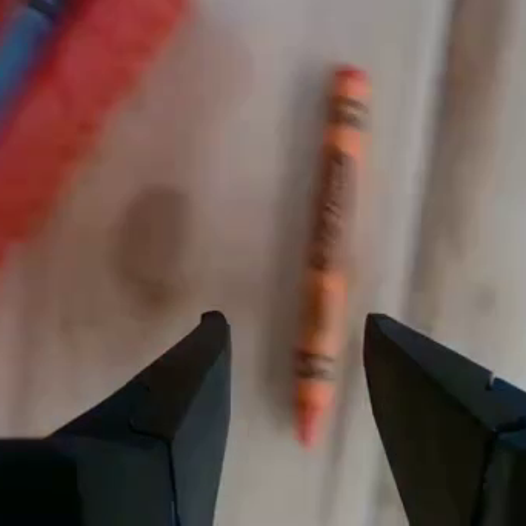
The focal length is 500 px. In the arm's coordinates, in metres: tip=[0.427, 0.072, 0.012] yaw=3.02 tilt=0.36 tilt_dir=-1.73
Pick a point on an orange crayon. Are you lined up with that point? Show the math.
Orange crayon: at (326, 288)
Spot straight below the gripper: (301, 325)
Error right in the picture ≈ 0.006 m
Error up in the picture ≈ 0.009 m
Picture right, in the arm's axes = (cos(yaw), sin(yaw)) = (cos(3.02), sin(3.02)) = (-0.993, 0.121)
Picture up, in the arm's axes = (-sin(yaw), cos(yaw)) = (-0.121, -0.993)
Move = error right × picture right + error up × picture up = 0.006 × (-0.993, 0.121) + 0.009 × (-0.121, -0.993) = (-0.007, -0.008) m
New position = tip + move = (0.427, 0.072) + (-0.007, -0.008) = (0.420, 0.064) m
Distance to move = √((-0.007)² + (-0.008)²) = 0.011 m
Lined up (within 0.02 m)? 0.011 < 0.02, so yes
